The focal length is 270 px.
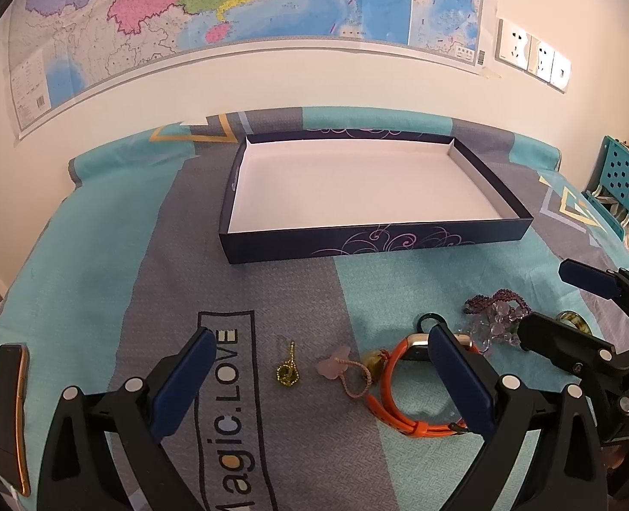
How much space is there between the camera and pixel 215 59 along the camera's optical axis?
0.918 feet

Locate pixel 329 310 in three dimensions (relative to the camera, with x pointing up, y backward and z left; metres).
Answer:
(-0.037, -0.174, -0.010)

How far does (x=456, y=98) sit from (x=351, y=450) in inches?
19.57

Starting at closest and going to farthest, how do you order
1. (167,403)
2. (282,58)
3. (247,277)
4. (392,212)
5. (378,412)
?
(167,403) < (378,412) < (247,277) < (392,212) < (282,58)

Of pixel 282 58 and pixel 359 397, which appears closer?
pixel 359 397

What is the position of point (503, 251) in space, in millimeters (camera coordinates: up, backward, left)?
(4, -212, -185)

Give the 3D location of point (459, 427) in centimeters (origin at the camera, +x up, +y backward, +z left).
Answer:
(-9.6, -10.7, -8.0)

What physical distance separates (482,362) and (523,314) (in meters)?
0.115

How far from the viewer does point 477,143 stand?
0.388m

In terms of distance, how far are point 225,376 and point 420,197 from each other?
24.6cm

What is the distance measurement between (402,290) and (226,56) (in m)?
0.373

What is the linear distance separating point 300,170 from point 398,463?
28.5 centimetres

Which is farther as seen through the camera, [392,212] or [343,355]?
[392,212]

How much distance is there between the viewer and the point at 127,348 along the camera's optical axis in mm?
144

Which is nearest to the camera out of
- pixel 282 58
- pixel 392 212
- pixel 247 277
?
pixel 247 277

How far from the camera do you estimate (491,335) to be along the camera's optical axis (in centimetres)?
14.7

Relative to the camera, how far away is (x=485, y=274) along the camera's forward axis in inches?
7.61

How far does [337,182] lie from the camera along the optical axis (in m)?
0.275

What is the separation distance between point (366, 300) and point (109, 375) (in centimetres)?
19.2

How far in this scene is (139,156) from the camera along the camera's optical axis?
1.097 feet

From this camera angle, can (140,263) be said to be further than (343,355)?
Yes

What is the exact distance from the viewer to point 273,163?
300 mm

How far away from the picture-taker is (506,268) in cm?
19.7
